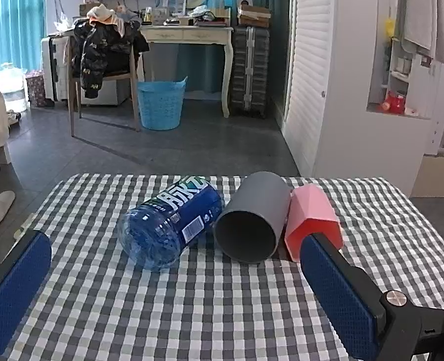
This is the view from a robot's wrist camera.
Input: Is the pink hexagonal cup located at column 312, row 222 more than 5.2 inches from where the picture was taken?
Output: yes
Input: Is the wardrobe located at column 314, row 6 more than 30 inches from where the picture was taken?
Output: yes
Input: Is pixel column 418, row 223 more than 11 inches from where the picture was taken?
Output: yes
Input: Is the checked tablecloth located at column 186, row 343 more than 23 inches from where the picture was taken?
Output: no
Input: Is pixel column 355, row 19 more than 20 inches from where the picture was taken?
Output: yes
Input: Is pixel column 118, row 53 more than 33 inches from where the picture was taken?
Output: yes
